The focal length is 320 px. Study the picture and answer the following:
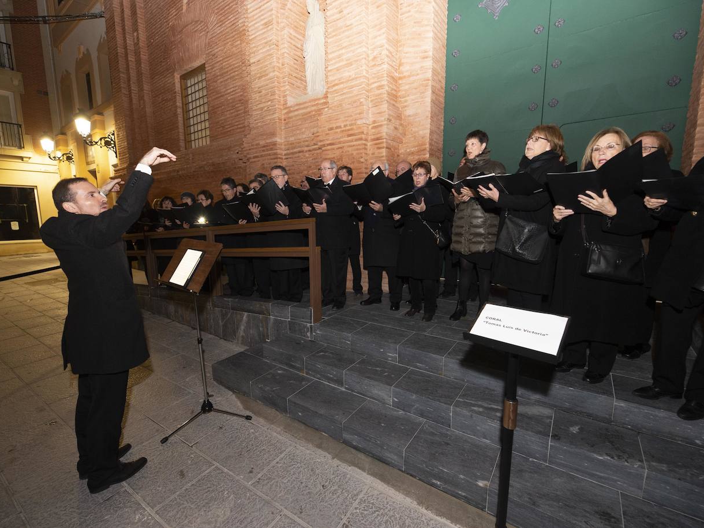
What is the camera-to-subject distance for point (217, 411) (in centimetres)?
299

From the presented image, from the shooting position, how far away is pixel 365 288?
5.60 m

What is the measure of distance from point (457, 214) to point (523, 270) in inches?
42.9

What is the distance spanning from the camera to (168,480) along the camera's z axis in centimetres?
222

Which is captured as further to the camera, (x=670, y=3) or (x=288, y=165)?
(x=288, y=165)

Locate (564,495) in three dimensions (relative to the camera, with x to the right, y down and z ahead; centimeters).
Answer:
(125, 136, 188)

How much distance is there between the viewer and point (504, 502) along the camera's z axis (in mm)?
1522

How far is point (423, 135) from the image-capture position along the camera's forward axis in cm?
547

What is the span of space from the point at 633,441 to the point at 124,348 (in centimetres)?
335

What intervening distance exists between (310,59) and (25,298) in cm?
863

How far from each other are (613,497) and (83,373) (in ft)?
10.9

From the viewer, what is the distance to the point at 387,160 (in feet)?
17.6

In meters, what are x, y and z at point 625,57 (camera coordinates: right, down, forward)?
(3.54, -2.67, 4.18)

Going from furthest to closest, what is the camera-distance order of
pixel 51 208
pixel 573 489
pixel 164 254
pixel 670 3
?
pixel 51 208, pixel 164 254, pixel 670 3, pixel 573 489

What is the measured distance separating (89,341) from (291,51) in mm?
6378

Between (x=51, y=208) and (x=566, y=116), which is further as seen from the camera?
(x=51, y=208)

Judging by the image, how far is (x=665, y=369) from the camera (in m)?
2.22

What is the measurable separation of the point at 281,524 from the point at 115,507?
1.12 metres

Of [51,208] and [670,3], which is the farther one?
[51,208]

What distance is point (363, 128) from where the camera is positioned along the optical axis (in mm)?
5373

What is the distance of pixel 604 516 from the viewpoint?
1758mm

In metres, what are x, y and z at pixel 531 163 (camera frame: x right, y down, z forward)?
(1.54, -0.86, 2.74)

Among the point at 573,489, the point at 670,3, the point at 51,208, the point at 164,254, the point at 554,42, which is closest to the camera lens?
the point at 573,489
